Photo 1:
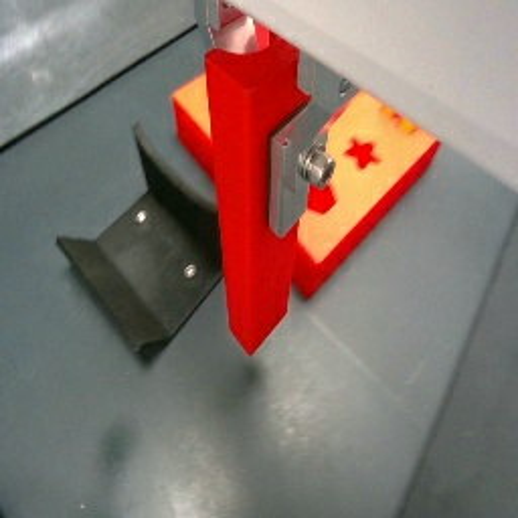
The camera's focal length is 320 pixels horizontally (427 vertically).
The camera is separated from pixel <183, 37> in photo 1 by 0.50 m.
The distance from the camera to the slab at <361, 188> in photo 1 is 0.31 m.
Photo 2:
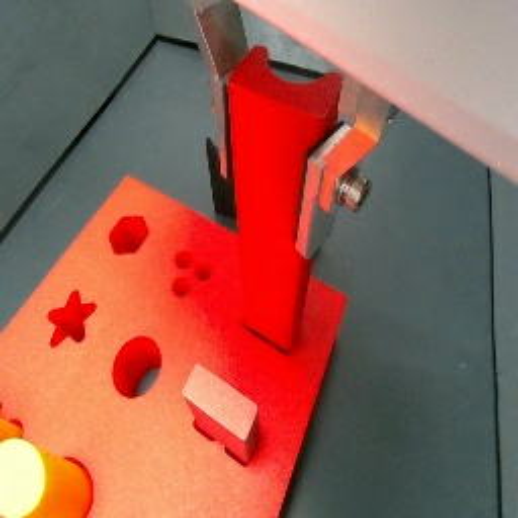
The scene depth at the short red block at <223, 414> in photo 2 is 0.17 m.
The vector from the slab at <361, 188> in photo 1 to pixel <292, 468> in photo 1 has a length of 0.20 m.
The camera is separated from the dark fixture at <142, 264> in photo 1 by 0.31 m.
